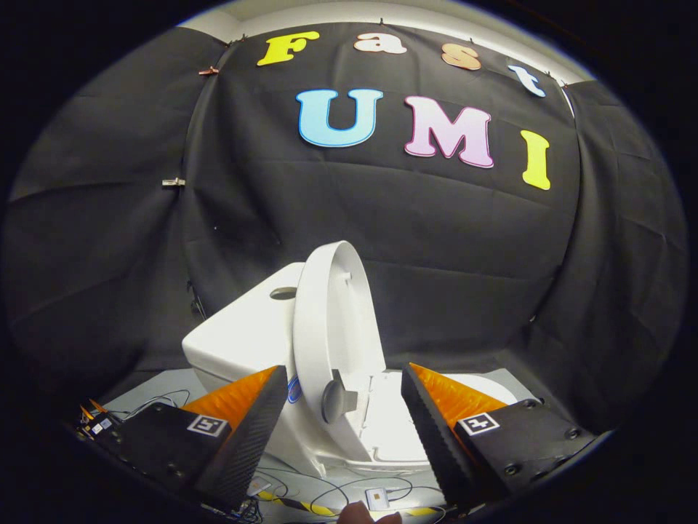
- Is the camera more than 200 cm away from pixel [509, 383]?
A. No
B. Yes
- A
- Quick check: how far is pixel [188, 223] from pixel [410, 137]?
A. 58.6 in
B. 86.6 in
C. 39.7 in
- C
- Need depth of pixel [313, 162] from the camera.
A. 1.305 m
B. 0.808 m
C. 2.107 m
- B
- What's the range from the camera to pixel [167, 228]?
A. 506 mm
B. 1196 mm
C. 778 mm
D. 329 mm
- C
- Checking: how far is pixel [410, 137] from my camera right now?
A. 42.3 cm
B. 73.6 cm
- B
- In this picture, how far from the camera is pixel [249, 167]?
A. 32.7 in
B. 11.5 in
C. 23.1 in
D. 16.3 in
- A
